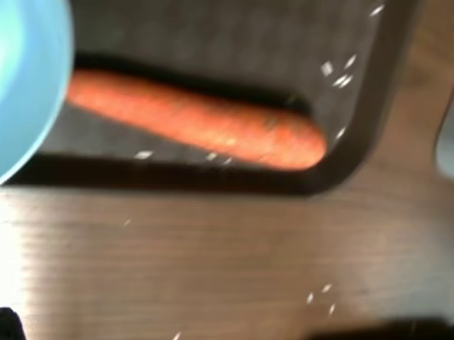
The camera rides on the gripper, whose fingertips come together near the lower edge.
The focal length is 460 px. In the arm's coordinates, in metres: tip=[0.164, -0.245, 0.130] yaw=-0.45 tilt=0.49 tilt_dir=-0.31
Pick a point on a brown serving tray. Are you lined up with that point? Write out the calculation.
Brown serving tray: pixel (62, 166)
Going straight down, the gripper lands at: (95, 137)
Error right in the image ≈ -0.016 m
Error up in the image ≈ -0.010 m
Image right, in the arm's axes = (cos(yaw), sin(yaw)) = (cos(-0.45), sin(-0.45)) = (0.900, -0.435)
Image up, in the arm's axes = (-sin(yaw), cos(yaw)) = (0.435, 0.900)
Move = error right * image right + error up * image up = -0.016 * (0.900, -0.435) + (-0.010) * (0.435, 0.900) = (-0.019, -0.002) m
New position = tip + move = (0.164, -0.245) + (-0.019, -0.002) = (0.145, -0.247) m
Distance to move = sqrt((-0.019)^2 + (-0.002)^2) = 0.019 m
Lined up (within 0.02 m)? 0.019 < 0.02, so yes
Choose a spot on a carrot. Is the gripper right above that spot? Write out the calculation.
Carrot: pixel (268, 136)
Going straight down, the gripper lands at: (95, 137)
Error right in the image ≈ 0.073 m
Error up in the image ≈ -0.001 m
Image right, in the arm's axes = (cos(yaw), sin(yaw)) = (cos(-0.45), sin(-0.45)) = (0.900, -0.435)
Image up, in the arm's axes = (-sin(yaw), cos(yaw)) = (0.435, 0.900)
Move = error right * image right + error up * image up = 0.073 * (0.900, -0.435) + (-0.001) * (0.435, 0.900) = (0.065, -0.033) m
New position = tip + move = (0.164, -0.245) + (0.065, -0.033) = (0.229, -0.278) m
Distance to move = sqrt(0.065^2 + (-0.033)^2) = 0.073 m
Lined up (within 0.02 m)? 0.073 >= 0.02, so no
